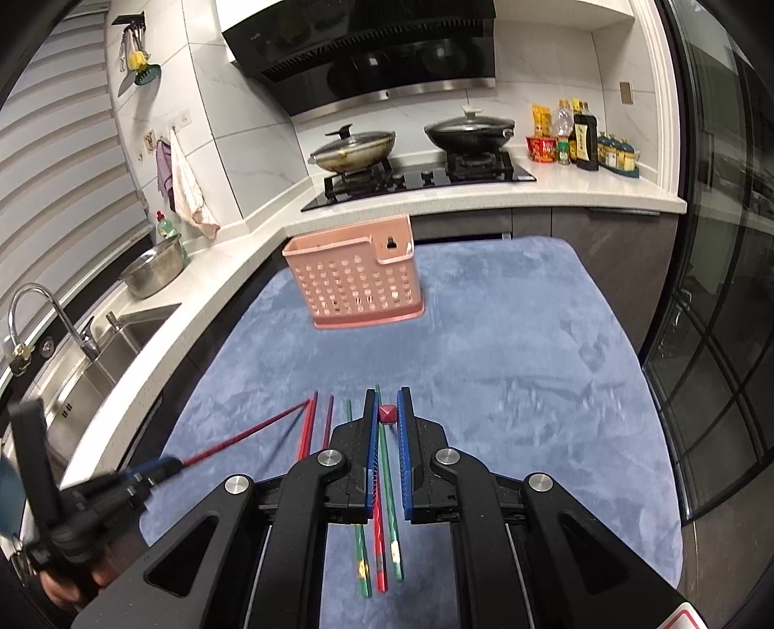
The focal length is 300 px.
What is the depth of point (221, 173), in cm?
75.1
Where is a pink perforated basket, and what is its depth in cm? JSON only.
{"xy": [356, 274], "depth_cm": 41.6}
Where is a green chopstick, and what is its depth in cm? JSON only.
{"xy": [364, 577], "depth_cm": 19.9}
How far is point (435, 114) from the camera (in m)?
1.031
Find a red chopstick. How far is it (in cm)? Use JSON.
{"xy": [259, 426], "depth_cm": 36.3}
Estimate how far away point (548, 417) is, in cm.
28.6
